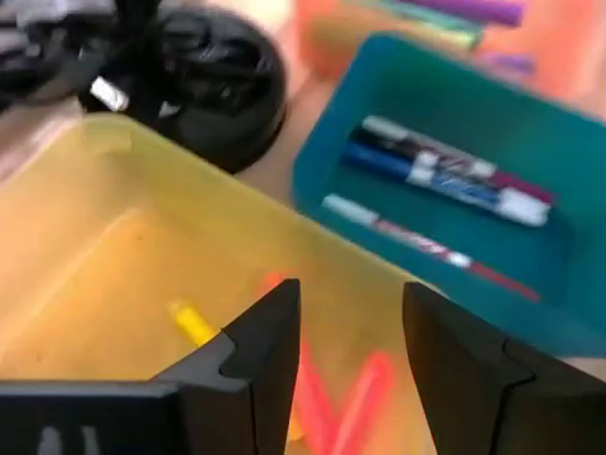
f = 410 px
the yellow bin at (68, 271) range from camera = 217 mm.
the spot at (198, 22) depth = 244 mm.
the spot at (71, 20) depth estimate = 208 mm.
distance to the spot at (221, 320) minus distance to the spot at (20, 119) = -40 mm.
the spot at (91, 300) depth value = 212 mm.
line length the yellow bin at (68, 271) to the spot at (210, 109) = 115 mm.
